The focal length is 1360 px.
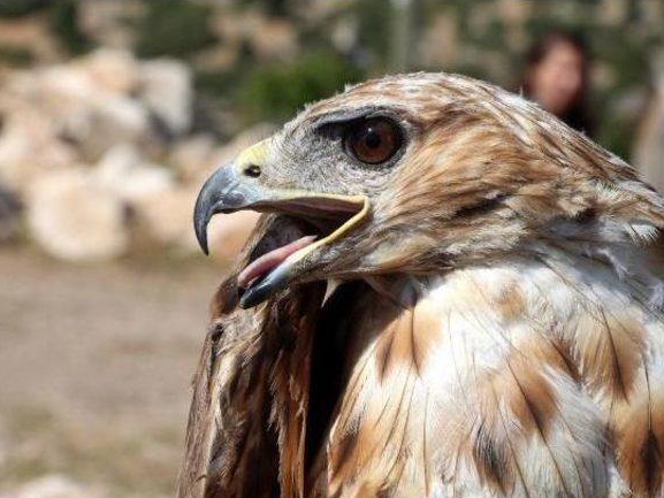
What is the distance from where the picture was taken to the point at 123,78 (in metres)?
20.7

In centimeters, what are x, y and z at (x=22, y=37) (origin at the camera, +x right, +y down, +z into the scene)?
(-984, -673, 4325)

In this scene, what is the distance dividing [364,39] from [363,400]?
29362 millimetres

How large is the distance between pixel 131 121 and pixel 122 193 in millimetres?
3641

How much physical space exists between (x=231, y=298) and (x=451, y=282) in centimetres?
48

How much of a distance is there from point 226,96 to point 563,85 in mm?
24255

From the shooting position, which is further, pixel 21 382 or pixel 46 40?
pixel 46 40

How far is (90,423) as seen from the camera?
335 inches

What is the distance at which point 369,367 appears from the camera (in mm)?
2513

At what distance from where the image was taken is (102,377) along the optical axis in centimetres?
959

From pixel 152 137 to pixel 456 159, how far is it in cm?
1603

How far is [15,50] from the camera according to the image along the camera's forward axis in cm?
4044

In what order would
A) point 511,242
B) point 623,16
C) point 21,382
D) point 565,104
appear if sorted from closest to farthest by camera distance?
point 511,242
point 565,104
point 21,382
point 623,16

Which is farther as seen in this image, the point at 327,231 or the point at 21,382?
the point at 21,382

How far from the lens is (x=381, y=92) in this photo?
2.42 m

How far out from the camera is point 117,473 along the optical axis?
7667mm

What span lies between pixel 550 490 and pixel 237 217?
34.0 ft

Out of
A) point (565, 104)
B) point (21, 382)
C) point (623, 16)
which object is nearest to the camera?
point (565, 104)

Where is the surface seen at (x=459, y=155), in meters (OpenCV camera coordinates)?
(0.22, -0.16, 2.39)

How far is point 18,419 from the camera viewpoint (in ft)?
27.9

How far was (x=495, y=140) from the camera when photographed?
93.9 inches

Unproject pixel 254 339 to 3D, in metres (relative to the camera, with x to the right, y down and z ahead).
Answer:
(-0.15, 0.17, 2.58)
